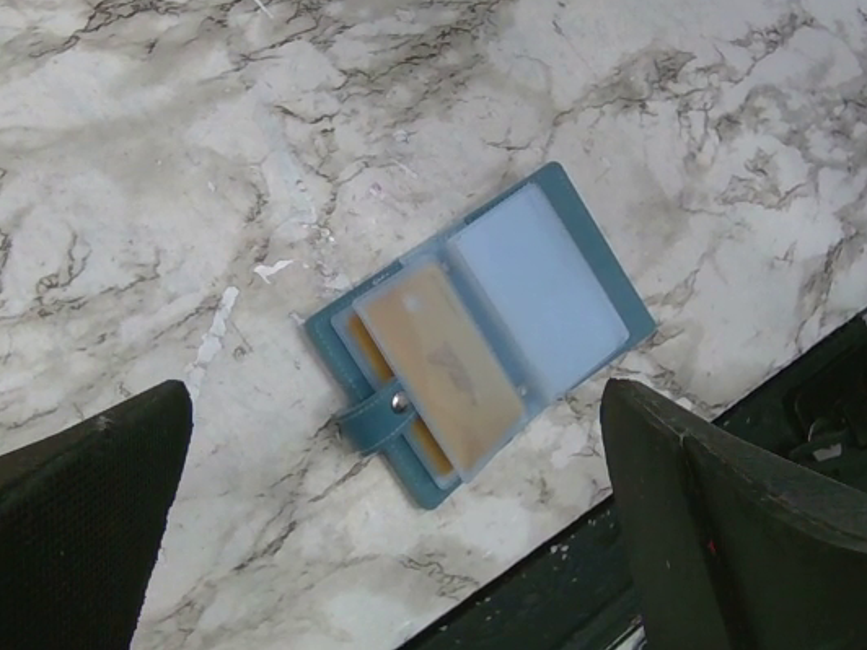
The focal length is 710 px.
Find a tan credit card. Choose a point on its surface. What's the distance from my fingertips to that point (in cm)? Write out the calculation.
Where the fingertips would meet: pixel (396, 395), depth: about 14.9 cm
Tan credit card: pixel (442, 372), depth: about 32.0 cm
Forward = object depth - fingertip depth = 32.0 - 14.9 = 17.1 cm
Right of the fingertips: about 1.2 cm
Down from the fingertips: about 1.1 cm
Distance = sqrt(forward^2 + right^2 + down^2) = sqrt(17.1^2 + 1.2^2 + 1.1^2) = 17.2 cm
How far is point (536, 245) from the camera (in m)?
0.353
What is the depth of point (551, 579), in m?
0.349
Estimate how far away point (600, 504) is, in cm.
37.3
